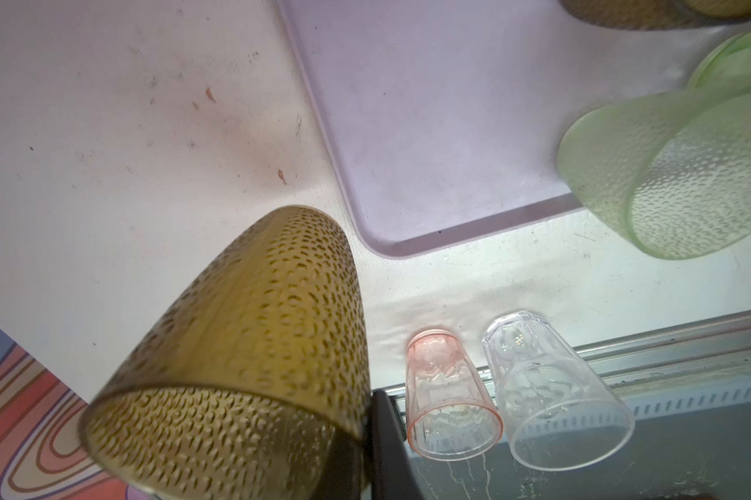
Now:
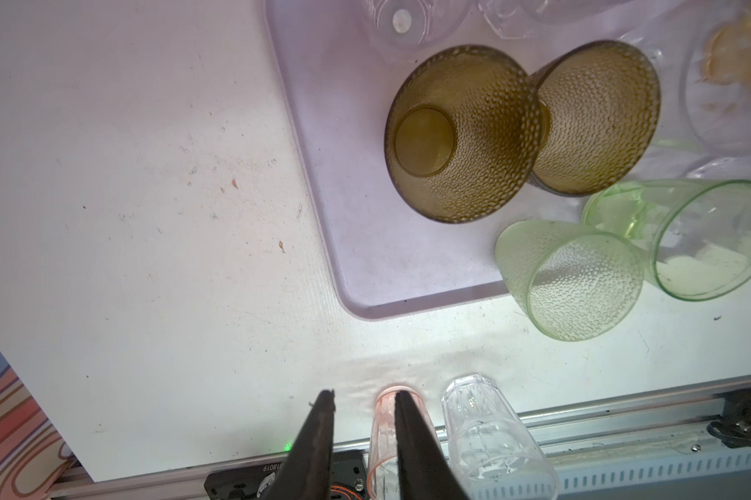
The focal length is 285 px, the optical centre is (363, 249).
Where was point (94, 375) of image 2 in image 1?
[101, 341]
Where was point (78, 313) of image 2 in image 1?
[65, 278]
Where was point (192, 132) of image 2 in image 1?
[140, 22]
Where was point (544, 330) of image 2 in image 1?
[644, 247]
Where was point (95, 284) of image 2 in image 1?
[73, 243]
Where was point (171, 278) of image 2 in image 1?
[157, 229]
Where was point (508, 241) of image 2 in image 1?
[583, 136]
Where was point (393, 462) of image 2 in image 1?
[435, 412]
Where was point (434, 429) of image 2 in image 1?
[476, 370]
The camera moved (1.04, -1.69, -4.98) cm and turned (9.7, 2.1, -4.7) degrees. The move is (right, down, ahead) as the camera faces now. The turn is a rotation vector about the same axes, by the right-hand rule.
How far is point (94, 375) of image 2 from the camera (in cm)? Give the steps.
Match in image 1: (101, 341)
Lens distortion: small, but non-square pixels can throw off triangulation
Estimated depth ≈ 31.0 cm
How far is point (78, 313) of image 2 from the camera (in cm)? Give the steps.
Match in image 1: (65, 278)
Lens distortion: small
Without the rotation = (65, 278) rotated by (-9.7, -2.1, 4.7) degrees = (31, 303)
Shift in x = 31 - 78 = -47 px
Pixels from centre = 31 - 363 = -332 px
Depth = (focal length × move right - pixels from centre × move ahead) / shift = (285 × 1.04 - (-332) × (-4.98)) / (-47) = (296.4 - 1653.36) / (-47) = -1356.96 / (-47) = 28.9 cm
